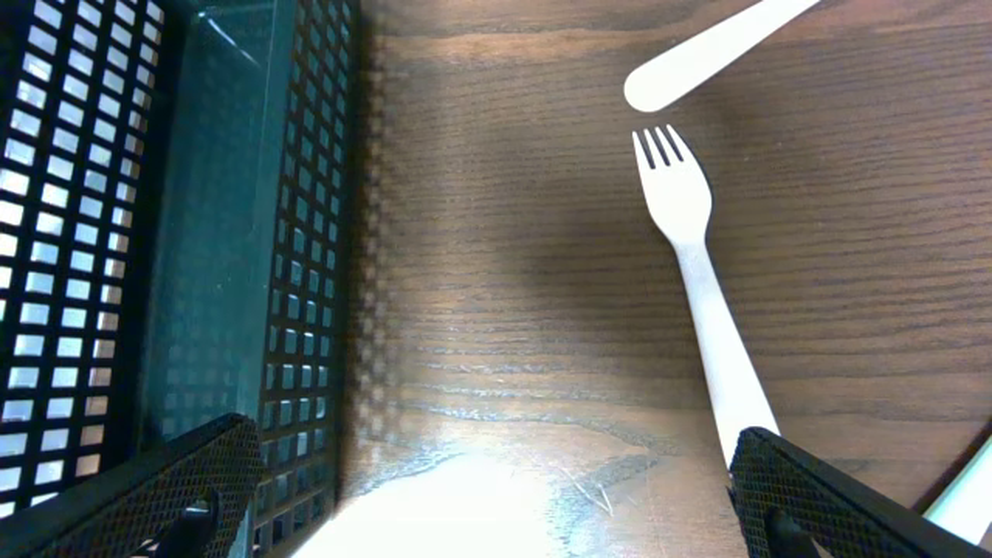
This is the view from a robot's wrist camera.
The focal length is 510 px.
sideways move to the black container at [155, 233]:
Left: 0.168 metres.
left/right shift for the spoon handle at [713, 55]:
Right: 0.100 metres.
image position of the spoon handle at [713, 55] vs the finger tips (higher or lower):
Higher.
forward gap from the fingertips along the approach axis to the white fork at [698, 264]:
0.122 metres.
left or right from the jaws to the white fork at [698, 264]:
Right.
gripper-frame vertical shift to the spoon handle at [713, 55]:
Up: 0.069 metres.
